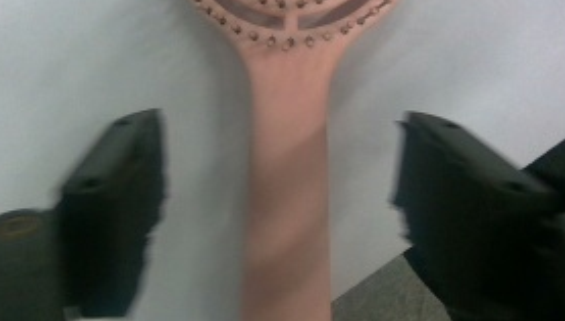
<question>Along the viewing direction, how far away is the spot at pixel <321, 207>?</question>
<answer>The spot at pixel <321, 207> is at a depth of 127 mm.</answer>
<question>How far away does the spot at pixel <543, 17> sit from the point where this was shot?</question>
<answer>The distance between the lens and the spot at pixel <543, 17> is 137 mm.</answer>
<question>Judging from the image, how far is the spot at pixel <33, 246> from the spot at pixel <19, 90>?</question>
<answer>The real-world distance between the spot at pixel <33, 246> and the spot at pixel <19, 90> is approximately 103 mm.</answer>
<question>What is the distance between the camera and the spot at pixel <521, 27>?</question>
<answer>The estimated depth of the spot at pixel <521, 27> from the camera is 138 mm.</answer>
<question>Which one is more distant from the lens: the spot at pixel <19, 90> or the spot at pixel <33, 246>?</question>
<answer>Ranking the spot at pixel <19, 90> and the spot at pixel <33, 246> by depth, the farther comes out as the spot at pixel <19, 90>.</answer>
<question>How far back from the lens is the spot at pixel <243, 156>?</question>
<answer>The distance from the camera to the spot at pixel <243, 156> comes out to 148 mm.</answer>
